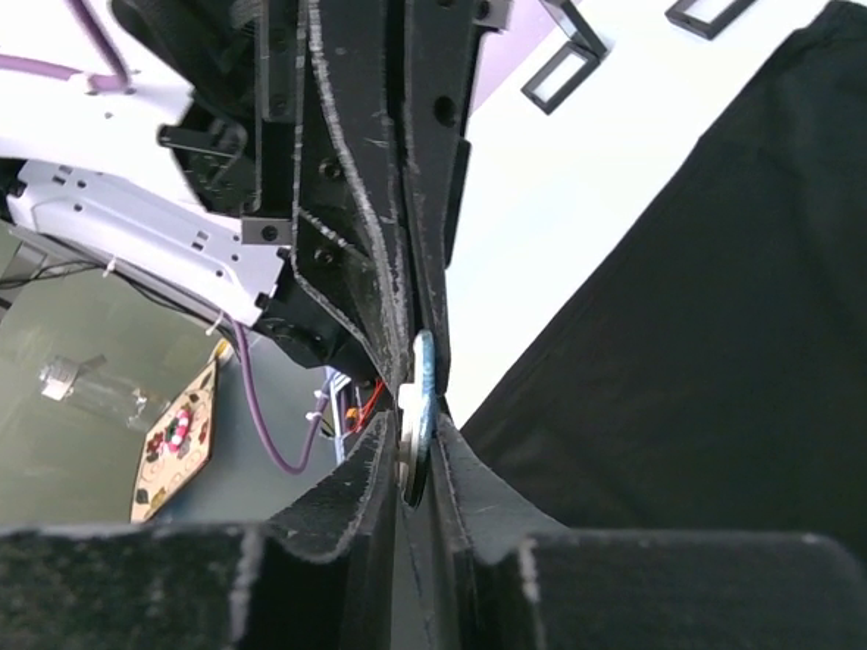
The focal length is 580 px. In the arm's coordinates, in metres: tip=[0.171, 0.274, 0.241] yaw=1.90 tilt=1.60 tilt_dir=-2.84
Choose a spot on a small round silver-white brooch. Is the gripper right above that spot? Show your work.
Small round silver-white brooch: pixel (415, 405)
Going straight down, the gripper lands at: (730, 619)
Error right in the picture ≈ 0.013 m, after correcting for the viewing angle (in raw pixels, the point is left of the landing spot)
Error up in the picture ≈ -0.009 m, after correcting for the viewing angle (in raw pixels, the point is above the landing spot)
Picture right, in the arm's axes = (cos(yaw), sin(yaw)) = (cos(1.90), sin(1.90)) = (-0.323, 0.946)
Picture up, in the arm's axes = (-sin(yaw), cos(yaw)) = (-0.946, -0.323)
Move = error right × picture right + error up × picture up = 0.013 × (-0.323, 0.946) + (-0.009) × (-0.946, -0.323) = (0.004, 0.015) m
New position = tip + move = (0.171, 0.274) + (0.004, 0.015) = (0.175, 0.289) m
Length of the move = √(0.004² + 0.015²) = 0.016 m
Lined up (within 0.02 m)? 0.016 < 0.02, so yes
